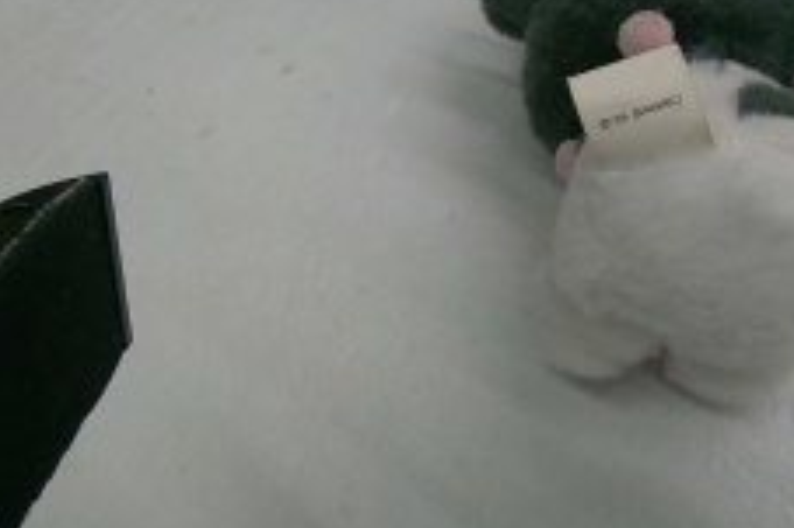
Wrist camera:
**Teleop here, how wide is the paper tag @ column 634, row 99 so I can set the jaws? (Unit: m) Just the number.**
0.017

